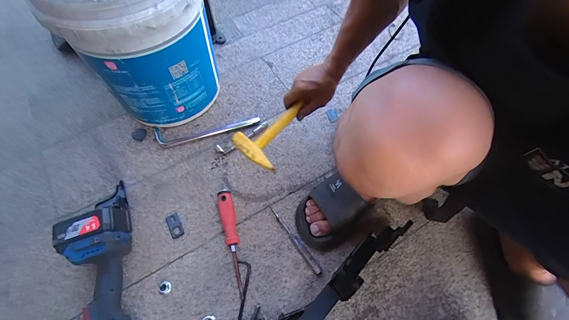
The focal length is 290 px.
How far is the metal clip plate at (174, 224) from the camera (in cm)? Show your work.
Opposite edges: (170, 214), (179, 237)
True size across the line of sight ≈ 5.1 cm
Size in pixels = √((179 - 170)² + (237 - 214)²) = 25 px
Distance from the camera = focal length × true size / size in pixels = 290 × 5.1 / 25 = 59.2 cm
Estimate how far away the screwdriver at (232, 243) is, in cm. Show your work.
Opposite edges: (223, 189), (241, 297)
True size across the line of sight ≈ 21.8 cm
Size in pixels = √((241 - 223)² + (297 - 189)²) = 109 px
Distance from the camera = focal length × true size / size in pixels = 290 × 21.8 / 109 = 58.0 cm
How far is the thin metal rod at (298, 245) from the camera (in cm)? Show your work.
Opposite edges: (269, 206), (321, 274)
True size across the line of sight ≈ 17.1 cm
Size in pixels = √((321 - 269)² + (274 - 206)²) = 86 px
Distance from the camera = focal length × true size / size in pixels = 290 × 17.1 / 86 = 57.7 cm
